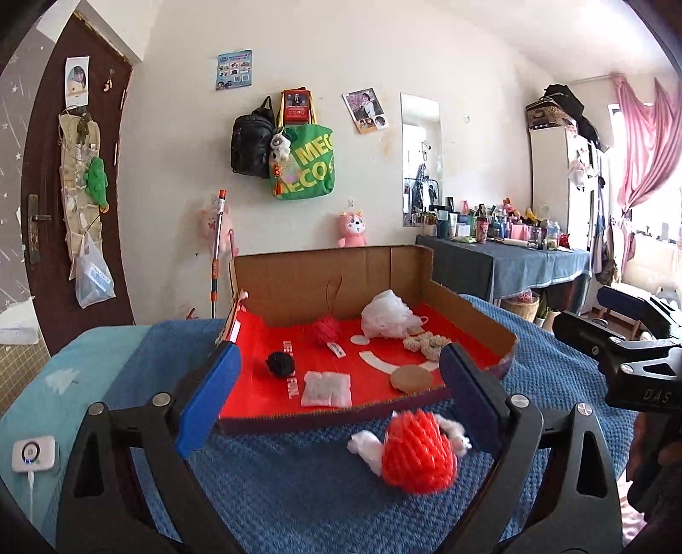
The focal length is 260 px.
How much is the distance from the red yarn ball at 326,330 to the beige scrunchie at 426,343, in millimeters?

around 153 mm

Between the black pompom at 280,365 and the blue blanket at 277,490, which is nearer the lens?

the blue blanket

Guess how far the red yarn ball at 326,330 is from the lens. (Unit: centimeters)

around 39.9 cm

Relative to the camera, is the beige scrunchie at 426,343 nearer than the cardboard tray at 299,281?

yes

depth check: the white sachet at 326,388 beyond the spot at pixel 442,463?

yes

